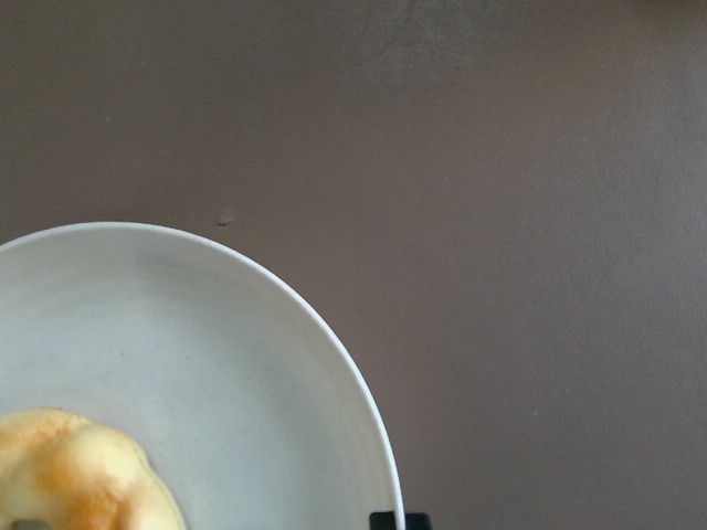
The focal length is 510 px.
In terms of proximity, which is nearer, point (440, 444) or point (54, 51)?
point (440, 444)

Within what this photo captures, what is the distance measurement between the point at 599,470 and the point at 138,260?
0.167 metres

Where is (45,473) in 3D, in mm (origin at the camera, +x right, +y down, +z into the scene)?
(-93, 63, 153)

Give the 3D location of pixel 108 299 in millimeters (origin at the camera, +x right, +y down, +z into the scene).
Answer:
(-86, 13, 179)

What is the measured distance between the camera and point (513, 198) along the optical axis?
0.576 feet

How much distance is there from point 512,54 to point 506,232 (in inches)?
2.50

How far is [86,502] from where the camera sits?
0.150 metres

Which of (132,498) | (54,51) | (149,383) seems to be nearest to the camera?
(132,498)

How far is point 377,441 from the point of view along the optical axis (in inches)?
6.49

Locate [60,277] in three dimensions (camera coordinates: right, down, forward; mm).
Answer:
(-102, 5, 176)

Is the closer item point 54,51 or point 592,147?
point 592,147

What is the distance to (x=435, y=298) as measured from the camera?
175 millimetres

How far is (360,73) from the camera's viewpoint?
0.612 feet

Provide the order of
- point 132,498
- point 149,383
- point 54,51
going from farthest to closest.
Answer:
point 54,51, point 149,383, point 132,498

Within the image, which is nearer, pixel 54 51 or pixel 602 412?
pixel 602 412

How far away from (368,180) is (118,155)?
0.097m

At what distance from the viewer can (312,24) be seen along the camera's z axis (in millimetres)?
191

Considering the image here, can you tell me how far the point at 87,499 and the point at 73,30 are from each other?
175 millimetres

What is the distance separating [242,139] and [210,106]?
0.019 meters

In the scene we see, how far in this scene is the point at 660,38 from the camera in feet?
0.572

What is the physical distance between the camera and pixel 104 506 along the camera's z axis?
0.151m

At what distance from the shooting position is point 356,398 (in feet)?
0.551

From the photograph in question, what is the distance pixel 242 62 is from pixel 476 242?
110mm
